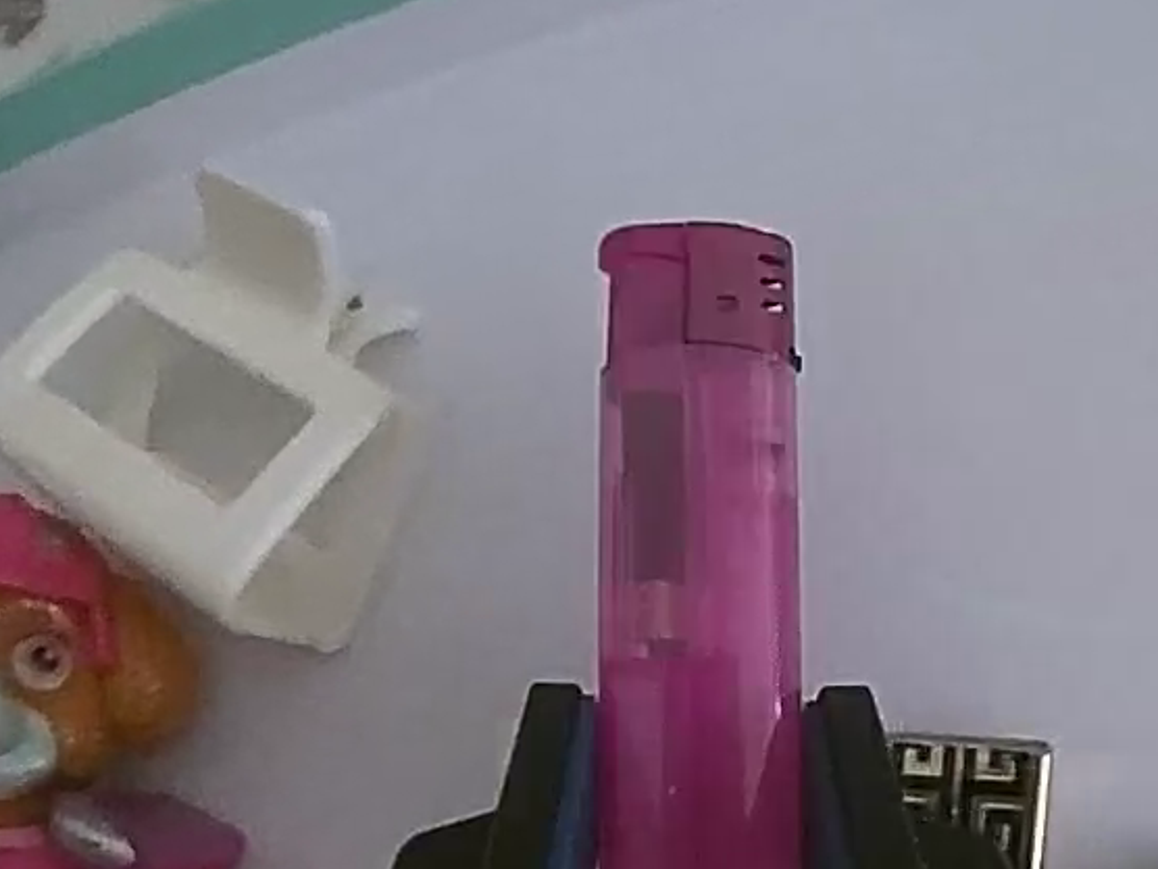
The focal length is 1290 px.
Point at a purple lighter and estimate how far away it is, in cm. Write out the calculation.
Location: (700, 342)
Opposite edges: (600, 622), (796, 622)
Apparent size = 796 - 600 = 196 px
Real size ≈ 1.8 cm
Depth = focal length × real size / apparent size = 1290 × 1.8 / 196 = 11.8 cm
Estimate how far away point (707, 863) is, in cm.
11.1
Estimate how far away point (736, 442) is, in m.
0.12
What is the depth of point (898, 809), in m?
0.10
